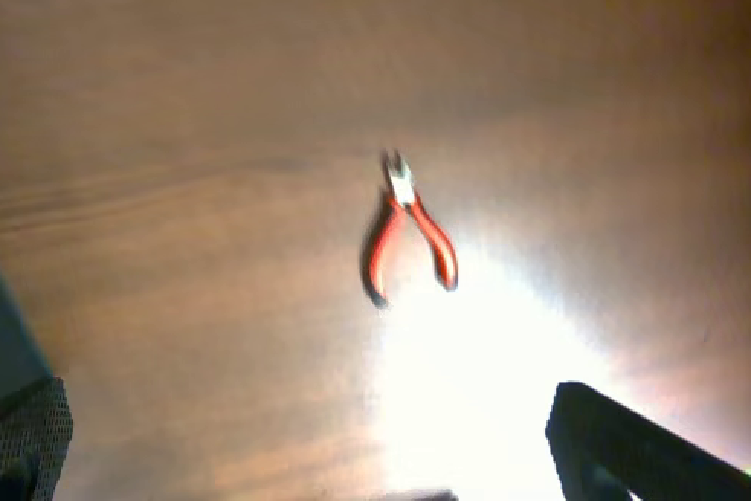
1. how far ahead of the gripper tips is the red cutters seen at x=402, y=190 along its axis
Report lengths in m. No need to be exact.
0.28 meters more.
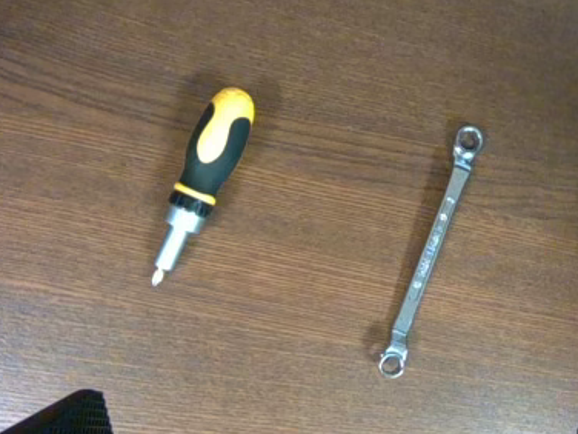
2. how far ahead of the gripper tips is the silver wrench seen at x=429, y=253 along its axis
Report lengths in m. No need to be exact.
0.20 meters more.
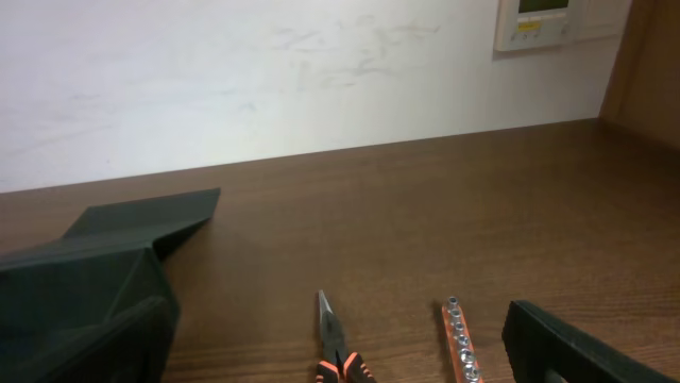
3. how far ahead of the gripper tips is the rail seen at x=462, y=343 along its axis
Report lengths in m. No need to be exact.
0.12 meters more.
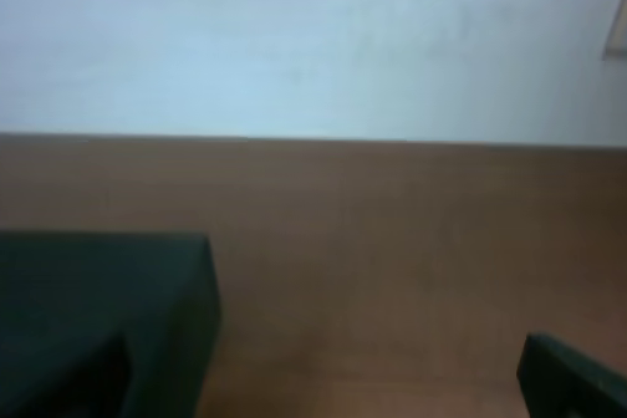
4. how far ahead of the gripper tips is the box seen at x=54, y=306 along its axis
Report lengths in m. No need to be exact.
0.10 meters more.
